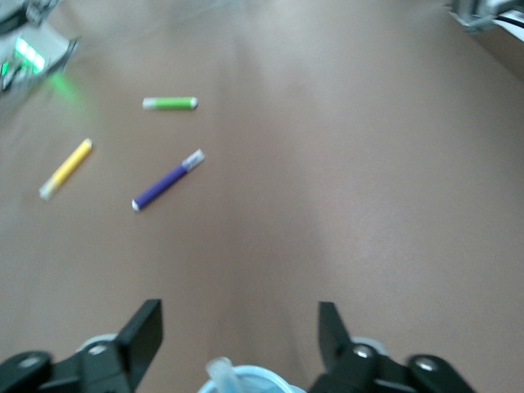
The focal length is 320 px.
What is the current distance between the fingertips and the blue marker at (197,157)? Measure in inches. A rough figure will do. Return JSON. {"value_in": 14}
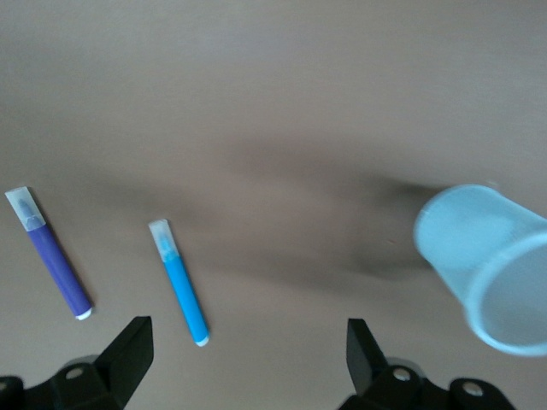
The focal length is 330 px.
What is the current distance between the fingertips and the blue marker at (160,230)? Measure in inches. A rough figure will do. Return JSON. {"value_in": 6}
